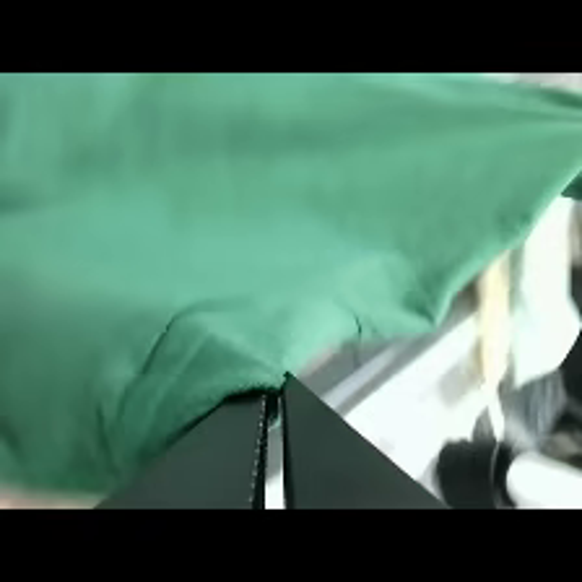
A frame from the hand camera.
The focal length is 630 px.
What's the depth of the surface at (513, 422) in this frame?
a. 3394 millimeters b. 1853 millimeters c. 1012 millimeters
c
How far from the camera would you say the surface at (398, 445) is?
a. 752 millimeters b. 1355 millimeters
a
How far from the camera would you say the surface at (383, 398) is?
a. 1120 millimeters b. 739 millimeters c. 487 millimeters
b
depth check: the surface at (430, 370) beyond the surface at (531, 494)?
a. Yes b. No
a
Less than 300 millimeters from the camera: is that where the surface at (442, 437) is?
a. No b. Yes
a
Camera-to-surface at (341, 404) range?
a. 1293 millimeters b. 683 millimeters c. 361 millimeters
b
